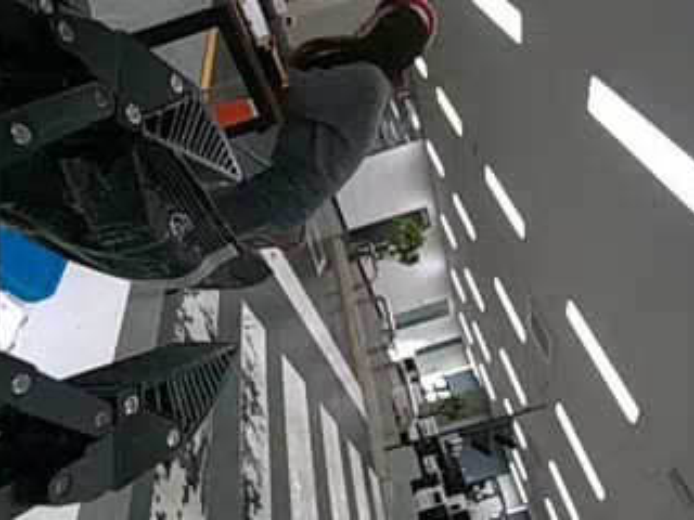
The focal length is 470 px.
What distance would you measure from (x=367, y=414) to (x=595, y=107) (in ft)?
17.07

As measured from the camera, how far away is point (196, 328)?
266.6cm

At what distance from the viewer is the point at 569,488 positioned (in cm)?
680.7

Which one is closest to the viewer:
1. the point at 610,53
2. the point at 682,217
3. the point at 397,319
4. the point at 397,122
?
the point at 682,217

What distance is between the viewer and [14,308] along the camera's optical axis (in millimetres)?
527

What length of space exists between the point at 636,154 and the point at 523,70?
5.848ft

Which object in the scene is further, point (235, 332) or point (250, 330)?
point (250, 330)

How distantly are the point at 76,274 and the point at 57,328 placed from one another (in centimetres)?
9.3

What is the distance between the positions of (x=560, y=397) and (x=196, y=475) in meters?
5.45

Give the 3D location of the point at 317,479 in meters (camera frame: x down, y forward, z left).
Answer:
(1.696, 3.655, 0.217)

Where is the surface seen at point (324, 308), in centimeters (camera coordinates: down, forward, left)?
(67.2, 655.9, 29.5)

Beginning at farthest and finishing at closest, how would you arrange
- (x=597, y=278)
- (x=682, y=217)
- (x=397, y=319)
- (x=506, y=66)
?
(x=397, y=319), (x=506, y=66), (x=597, y=278), (x=682, y=217)

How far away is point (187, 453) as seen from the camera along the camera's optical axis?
2181 millimetres

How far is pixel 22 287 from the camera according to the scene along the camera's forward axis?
17.78 inches

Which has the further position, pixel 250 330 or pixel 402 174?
pixel 402 174

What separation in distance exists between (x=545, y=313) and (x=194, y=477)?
185.33 inches

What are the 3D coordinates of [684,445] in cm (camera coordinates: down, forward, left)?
(136.7, 322.0, -247.5)

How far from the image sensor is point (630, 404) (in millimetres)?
3921

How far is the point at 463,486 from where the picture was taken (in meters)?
9.52

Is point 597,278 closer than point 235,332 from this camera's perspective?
No

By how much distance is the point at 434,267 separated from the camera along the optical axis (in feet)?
30.45

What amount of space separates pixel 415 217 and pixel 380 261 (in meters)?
1.09

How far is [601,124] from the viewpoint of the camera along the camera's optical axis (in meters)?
3.07
